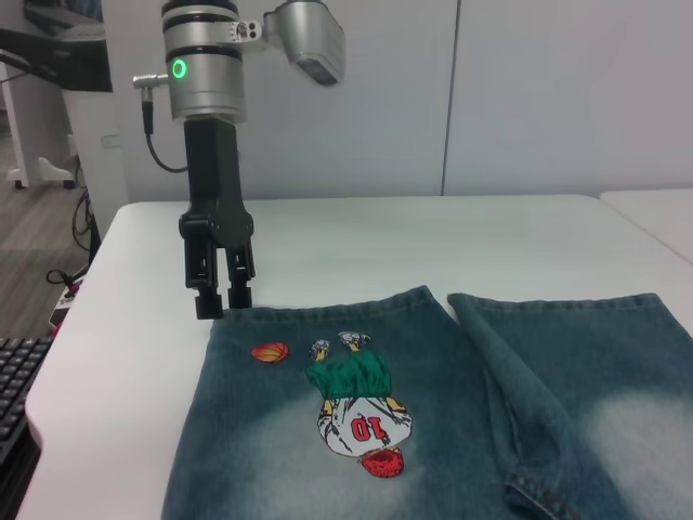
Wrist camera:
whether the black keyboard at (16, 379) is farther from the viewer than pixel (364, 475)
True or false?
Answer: True
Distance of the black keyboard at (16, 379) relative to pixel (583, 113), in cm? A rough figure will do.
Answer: 67 cm
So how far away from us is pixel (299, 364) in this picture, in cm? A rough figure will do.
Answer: 48 cm
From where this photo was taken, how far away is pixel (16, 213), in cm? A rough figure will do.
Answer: 220 cm
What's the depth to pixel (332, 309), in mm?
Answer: 548 mm
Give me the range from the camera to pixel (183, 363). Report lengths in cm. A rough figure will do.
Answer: 48 cm
